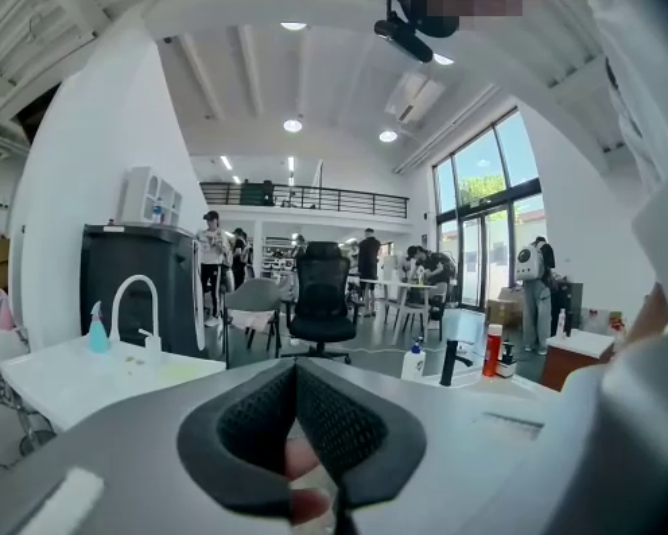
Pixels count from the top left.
What's the distance from my viewpoint to the point at [462, 138] (centimeters)?
429 cm
If you measured from the camera, how much farther would the point at [346, 170] be than the point at [310, 76] (centimeters)?
233 cm
What's the range from the camera to the point at [185, 337] (centimeters)?
92 cm
Say how far the point at [185, 337] is from the point at [455, 192]. I need it in centimeters.
640 cm
how about the point at [455, 192], is it farther than 300 cm from the camera
yes
